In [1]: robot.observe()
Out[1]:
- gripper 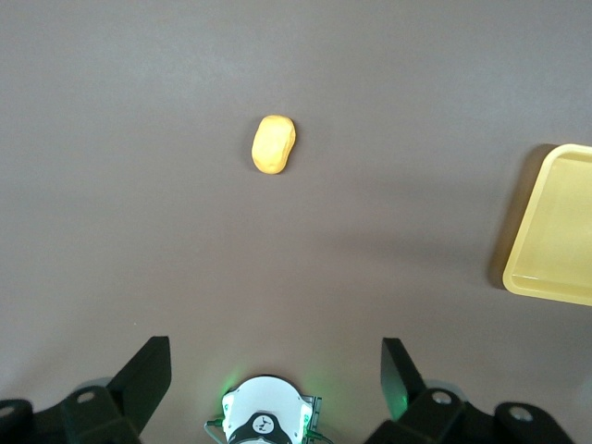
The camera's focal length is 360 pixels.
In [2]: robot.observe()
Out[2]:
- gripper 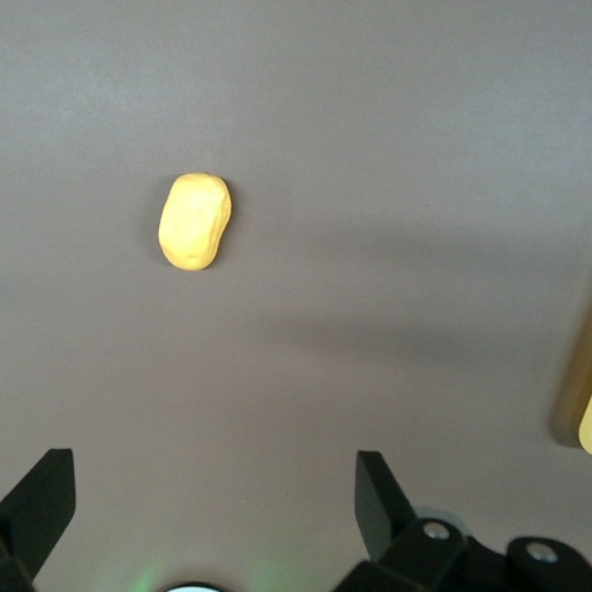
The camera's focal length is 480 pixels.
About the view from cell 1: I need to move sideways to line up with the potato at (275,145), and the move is 1 inch to the left.
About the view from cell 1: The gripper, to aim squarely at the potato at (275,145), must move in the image up.
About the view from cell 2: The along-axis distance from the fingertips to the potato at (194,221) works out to 11 inches.
